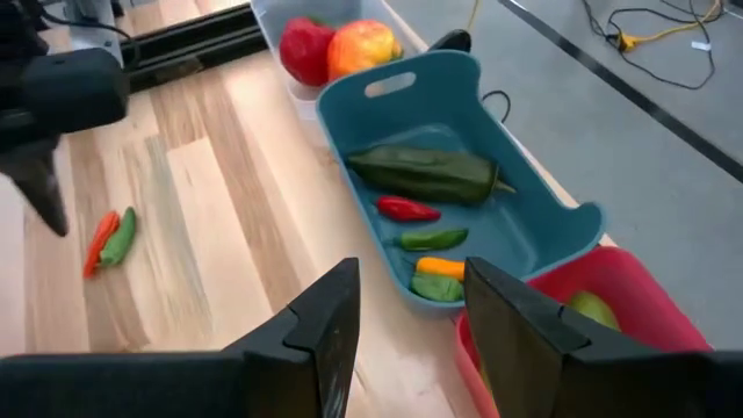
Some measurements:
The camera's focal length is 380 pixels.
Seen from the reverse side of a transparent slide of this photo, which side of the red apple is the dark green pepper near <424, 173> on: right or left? left
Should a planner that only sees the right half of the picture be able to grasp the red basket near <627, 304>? yes
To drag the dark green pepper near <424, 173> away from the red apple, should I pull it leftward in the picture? no
